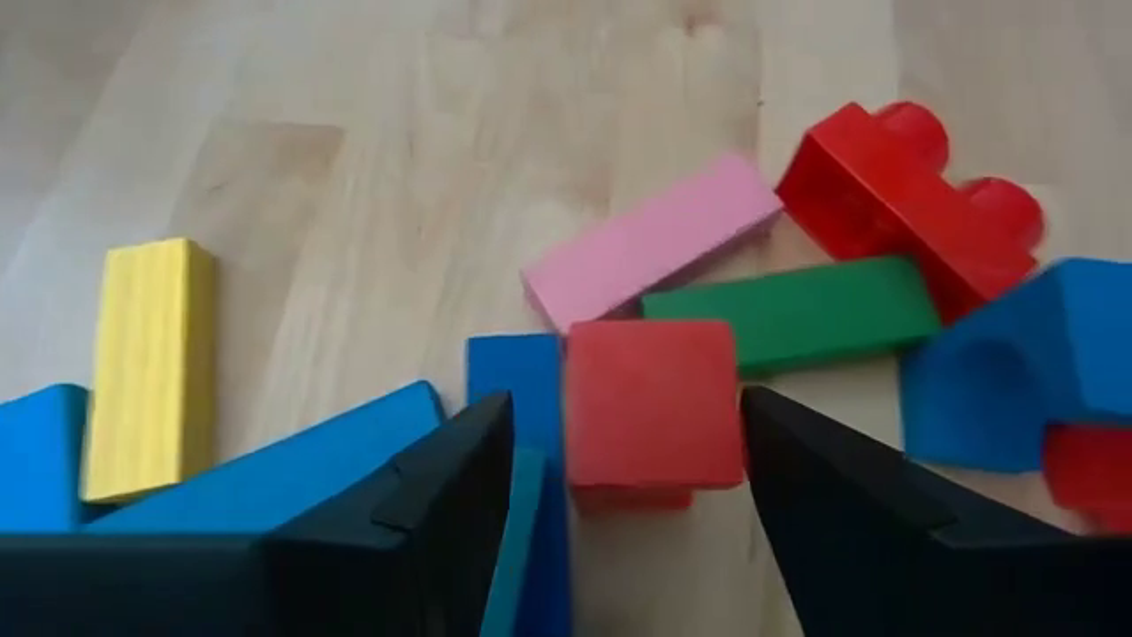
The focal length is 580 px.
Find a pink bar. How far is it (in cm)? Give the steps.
Location: (653, 239)
Edge pixels: (537, 303), (765, 181)
Apparent size = √((765 - 537)² + (303 - 181)²) = 259 px
Actual size ≈ 7.6 cm
Depth = focal length · actual size / apparent size = 580 · 7.6 / 259 = 17.0 cm
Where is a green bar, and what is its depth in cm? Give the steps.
Location: (796, 315)
Edge pixels: (783, 272), (798, 367)
Apparent size = √((798 - 783)² + (367 - 272)²) = 96 px
Actual size ≈ 2.5 cm
Depth = focal length · actual size / apparent size = 580 · 2.5 / 96 = 15.1 cm
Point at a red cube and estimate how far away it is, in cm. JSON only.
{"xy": [653, 404], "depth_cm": 9.8}
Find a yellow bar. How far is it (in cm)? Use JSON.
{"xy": [151, 363], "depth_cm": 15.2}
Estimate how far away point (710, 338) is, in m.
0.102
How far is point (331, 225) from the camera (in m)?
0.182
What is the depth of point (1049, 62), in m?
0.197
